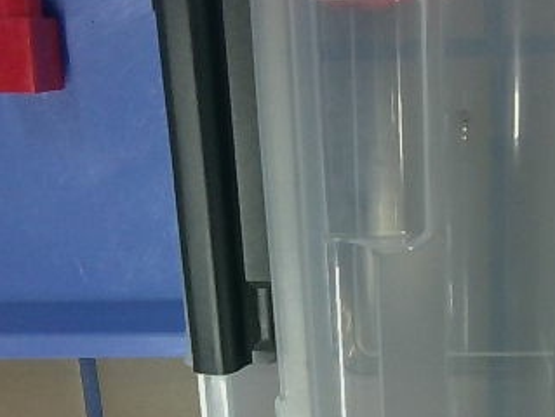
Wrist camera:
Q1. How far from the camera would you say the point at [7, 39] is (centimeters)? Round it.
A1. approximately 43 centimeters

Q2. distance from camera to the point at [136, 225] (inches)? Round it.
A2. approximately 18 inches

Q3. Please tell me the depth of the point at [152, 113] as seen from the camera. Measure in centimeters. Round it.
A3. approximately 45 centimeters

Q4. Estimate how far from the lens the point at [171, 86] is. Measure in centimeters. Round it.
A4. approximately 26 centimeters

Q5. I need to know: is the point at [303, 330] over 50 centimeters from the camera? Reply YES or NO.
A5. NO

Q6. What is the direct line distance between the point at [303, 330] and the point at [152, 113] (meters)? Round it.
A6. approximately 0.22 meters

